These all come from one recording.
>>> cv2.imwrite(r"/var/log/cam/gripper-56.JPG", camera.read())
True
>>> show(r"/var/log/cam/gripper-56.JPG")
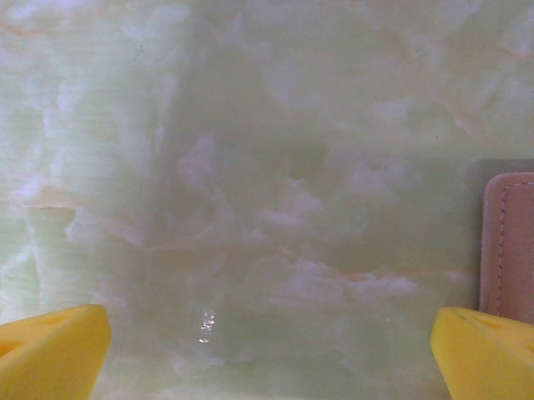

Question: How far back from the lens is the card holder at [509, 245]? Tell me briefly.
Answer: Depth: 8.9 cm.

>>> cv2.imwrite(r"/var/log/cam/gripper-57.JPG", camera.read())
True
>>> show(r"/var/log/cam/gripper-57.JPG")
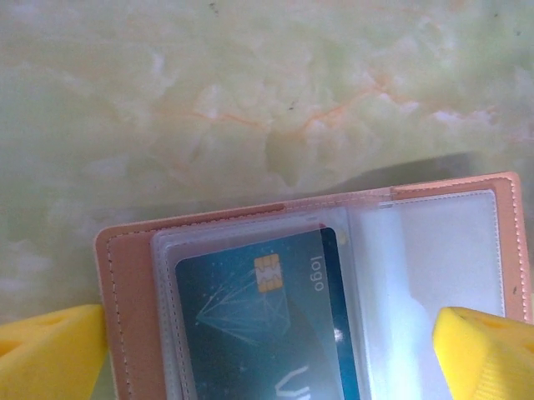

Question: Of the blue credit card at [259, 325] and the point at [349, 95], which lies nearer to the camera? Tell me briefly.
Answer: The closer one is the blue credit card at [259, 325].

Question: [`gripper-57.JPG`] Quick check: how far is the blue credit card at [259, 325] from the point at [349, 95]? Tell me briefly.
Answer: Somewhere around 9.2 cm.

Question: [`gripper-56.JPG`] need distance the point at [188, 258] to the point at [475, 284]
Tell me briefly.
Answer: Close to 8.2 cm.

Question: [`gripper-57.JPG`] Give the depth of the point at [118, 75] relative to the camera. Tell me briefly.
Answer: 10.0 cm or so.

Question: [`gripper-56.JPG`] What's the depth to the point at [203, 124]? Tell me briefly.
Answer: Its depth is about 9.4 cm.

